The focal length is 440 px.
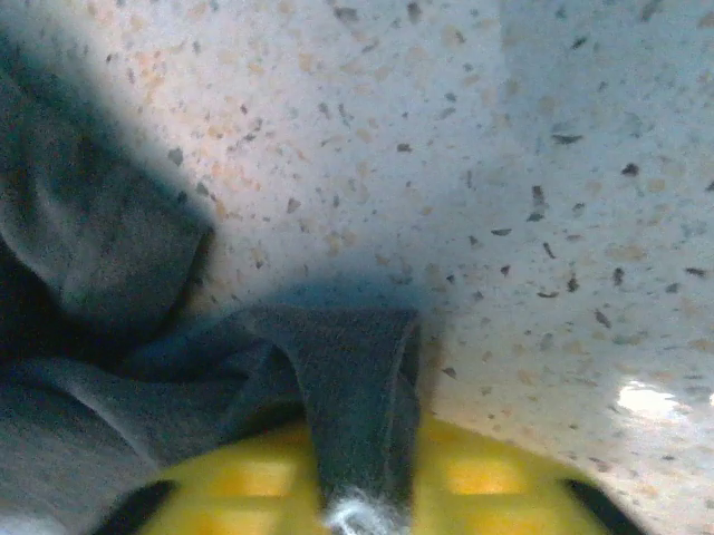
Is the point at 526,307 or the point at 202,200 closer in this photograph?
the point at 526,307

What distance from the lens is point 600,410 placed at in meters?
0.076

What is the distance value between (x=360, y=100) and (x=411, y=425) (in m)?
0.058

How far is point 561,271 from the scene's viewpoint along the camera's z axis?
0.069m

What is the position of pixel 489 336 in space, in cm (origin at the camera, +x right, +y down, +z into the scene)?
(2.4, 1.2, 7.9)

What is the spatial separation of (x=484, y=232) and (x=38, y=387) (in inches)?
4.01

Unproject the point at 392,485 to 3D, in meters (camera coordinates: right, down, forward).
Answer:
(0.005, 0.033, 0.067)

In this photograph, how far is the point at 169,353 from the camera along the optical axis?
0.106 metres

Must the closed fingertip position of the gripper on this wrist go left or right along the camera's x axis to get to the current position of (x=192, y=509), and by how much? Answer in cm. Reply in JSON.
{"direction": "left", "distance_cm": 2.3}

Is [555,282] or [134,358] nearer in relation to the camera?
[555,282]

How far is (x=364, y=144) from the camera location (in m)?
0.074

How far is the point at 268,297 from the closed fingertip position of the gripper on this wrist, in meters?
0.037

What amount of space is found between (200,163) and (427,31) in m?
0.053

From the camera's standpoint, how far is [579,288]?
6.9 cm

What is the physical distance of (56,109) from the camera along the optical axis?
0.338 feet

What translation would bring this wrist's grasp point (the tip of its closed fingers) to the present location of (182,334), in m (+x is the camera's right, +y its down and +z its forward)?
(-0.046, -0.019, 0.017)

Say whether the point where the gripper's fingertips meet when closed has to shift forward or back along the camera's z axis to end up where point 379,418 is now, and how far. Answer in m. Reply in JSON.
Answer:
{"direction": "back", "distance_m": 0.024}

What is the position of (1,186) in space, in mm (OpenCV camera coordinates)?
(-73, -17, 88)

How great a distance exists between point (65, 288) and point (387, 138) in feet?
0.258

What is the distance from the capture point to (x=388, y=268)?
3.24 inches

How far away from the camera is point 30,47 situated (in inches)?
3.85

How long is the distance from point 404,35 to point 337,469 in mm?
66

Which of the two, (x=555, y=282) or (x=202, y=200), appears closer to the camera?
(x=555, y=282)

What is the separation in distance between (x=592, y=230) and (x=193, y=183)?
0.255 ft

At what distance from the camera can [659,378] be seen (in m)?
0.070
